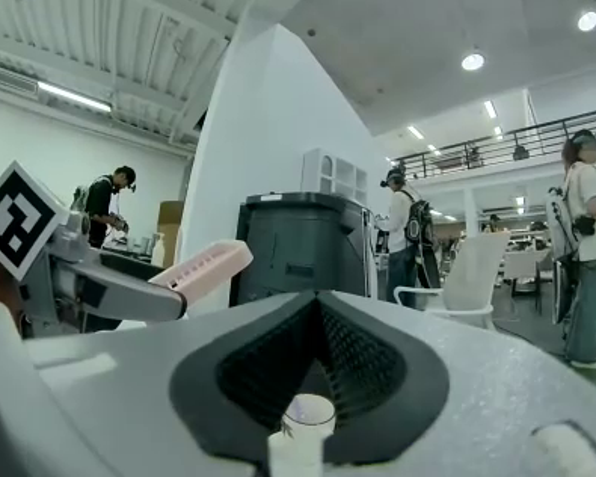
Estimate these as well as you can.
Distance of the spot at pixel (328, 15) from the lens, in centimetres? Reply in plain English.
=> The spot at pixel (328, 15) sits 324.3 centimetres from the camera.
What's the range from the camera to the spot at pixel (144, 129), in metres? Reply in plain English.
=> The distance between the lens and the spot at pixel (144, 129) is 3.329 metres.
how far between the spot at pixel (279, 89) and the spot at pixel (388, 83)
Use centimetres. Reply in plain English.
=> The Euclidean distance from the spot at pixel (279, 89) to the spot at pixel (388, 83) measures 454.2 centimetres.
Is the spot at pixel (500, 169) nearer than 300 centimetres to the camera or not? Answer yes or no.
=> No.
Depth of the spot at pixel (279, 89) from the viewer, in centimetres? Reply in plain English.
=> The spot at pixel (279, 89) has a depth from the camera of 215.3 centimetres.
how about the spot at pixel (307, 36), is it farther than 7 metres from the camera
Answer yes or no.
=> No.
